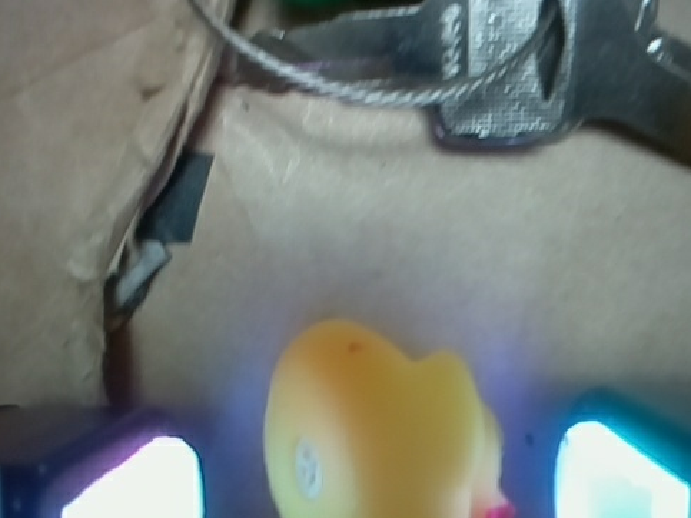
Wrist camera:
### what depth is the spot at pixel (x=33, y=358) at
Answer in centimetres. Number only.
7.0

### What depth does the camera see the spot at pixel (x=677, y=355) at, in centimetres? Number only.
6.7

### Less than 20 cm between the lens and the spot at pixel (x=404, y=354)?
yes

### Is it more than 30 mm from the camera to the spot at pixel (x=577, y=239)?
yes

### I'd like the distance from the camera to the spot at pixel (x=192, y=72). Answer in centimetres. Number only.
6.5

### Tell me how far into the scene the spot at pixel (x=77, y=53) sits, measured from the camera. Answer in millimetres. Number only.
69

